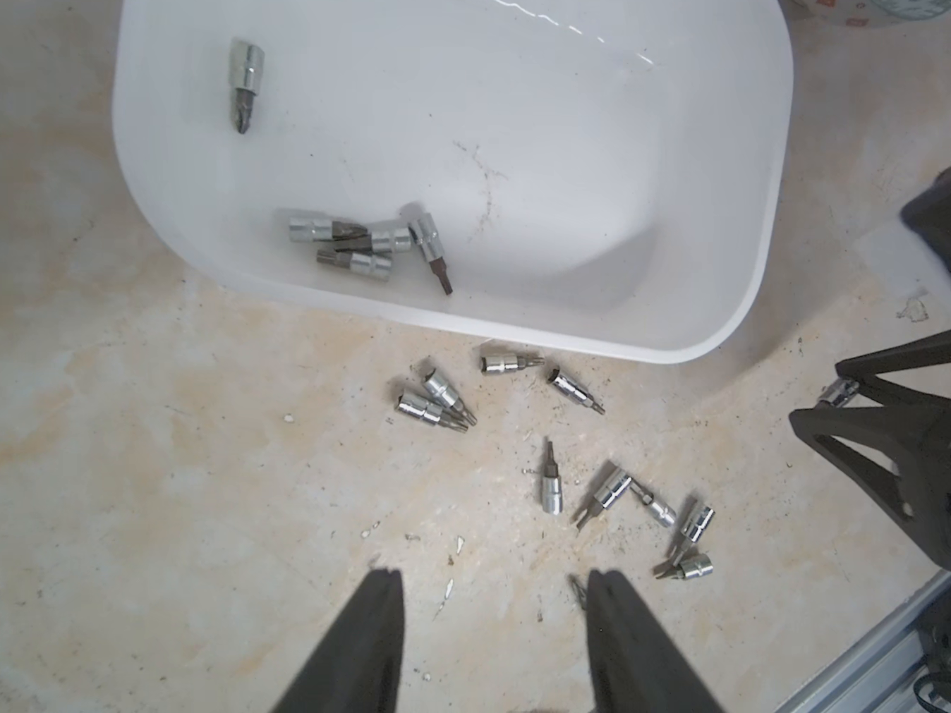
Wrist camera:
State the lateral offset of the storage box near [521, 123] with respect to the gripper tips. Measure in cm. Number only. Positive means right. 2
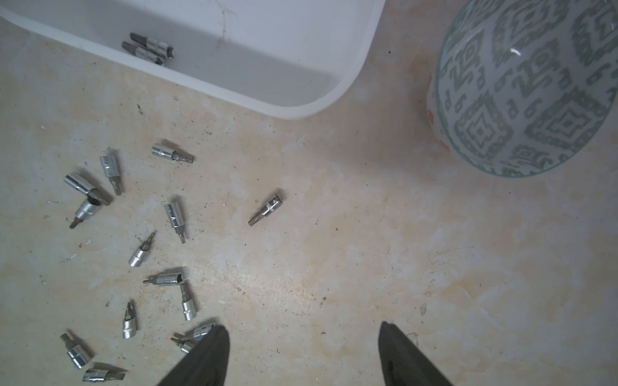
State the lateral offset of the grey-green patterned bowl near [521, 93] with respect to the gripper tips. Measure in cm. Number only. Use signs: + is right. 18
